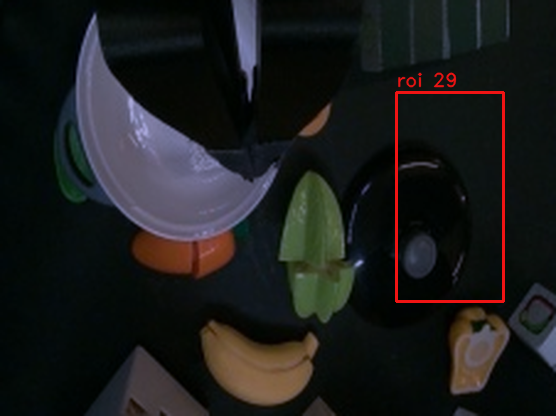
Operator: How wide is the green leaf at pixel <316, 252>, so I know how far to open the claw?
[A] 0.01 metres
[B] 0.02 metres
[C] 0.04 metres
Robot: [C] 0.04 metres
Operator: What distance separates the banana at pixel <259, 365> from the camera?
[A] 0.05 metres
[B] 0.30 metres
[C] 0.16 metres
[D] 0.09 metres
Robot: [B] 0.30 metres
